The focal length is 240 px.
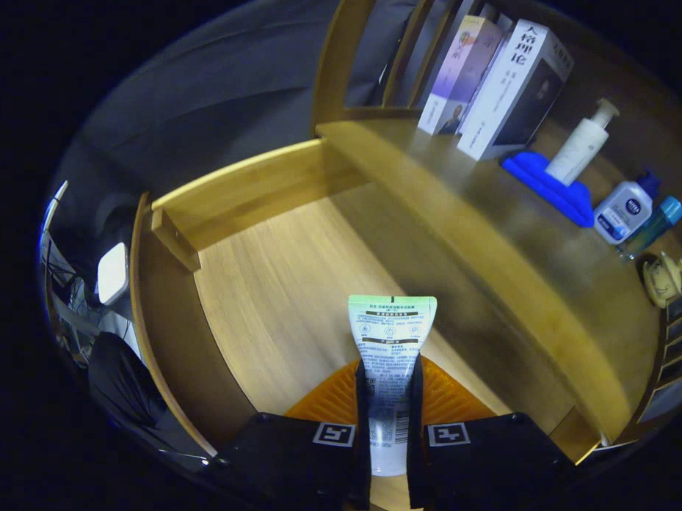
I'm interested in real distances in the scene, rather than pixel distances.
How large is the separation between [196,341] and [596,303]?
0.365 meters

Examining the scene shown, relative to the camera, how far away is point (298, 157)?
250mm

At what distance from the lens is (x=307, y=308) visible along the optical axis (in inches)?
9.30

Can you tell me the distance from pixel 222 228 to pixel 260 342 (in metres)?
0.160

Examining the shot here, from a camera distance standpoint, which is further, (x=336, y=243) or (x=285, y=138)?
(x=285, y=138)

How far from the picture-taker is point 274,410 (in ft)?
0.571

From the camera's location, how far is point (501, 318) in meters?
0.219

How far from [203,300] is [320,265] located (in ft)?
0.478

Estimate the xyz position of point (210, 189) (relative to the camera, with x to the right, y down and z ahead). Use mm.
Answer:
(-144, -80, 222)

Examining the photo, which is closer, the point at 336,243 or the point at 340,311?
the point at 340,311

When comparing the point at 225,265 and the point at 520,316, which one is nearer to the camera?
the point at 520,316

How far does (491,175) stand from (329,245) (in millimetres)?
204

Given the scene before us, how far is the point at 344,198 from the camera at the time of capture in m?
0.326

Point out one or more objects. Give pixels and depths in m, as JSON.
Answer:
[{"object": "tabletop", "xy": [505, 235], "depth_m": 0.155}, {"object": "blue cloth", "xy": [554, 190], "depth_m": 0.181}, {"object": "white tube", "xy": [390, 360], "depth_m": 0.117}, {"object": "open wooden drawer", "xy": [271, 287], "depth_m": 0.250}]

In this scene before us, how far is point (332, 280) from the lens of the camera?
0.836 ft

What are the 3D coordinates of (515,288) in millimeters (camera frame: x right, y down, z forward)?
(113, 24, 126)

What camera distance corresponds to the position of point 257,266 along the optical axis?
0.866ft

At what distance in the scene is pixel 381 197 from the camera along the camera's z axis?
327mm
